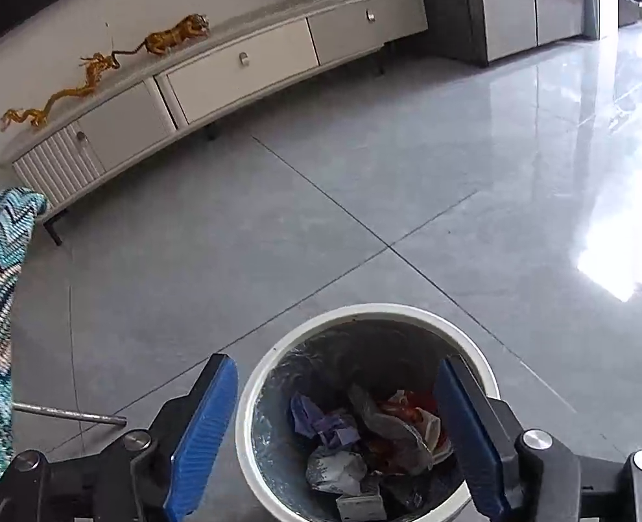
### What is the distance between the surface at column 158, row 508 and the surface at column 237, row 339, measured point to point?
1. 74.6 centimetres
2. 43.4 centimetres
1

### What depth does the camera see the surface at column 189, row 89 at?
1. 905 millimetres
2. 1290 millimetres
2

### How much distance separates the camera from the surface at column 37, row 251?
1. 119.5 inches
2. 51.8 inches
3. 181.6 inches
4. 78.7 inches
2

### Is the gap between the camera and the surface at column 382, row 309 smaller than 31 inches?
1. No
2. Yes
2

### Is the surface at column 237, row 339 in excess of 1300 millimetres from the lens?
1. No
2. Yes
1

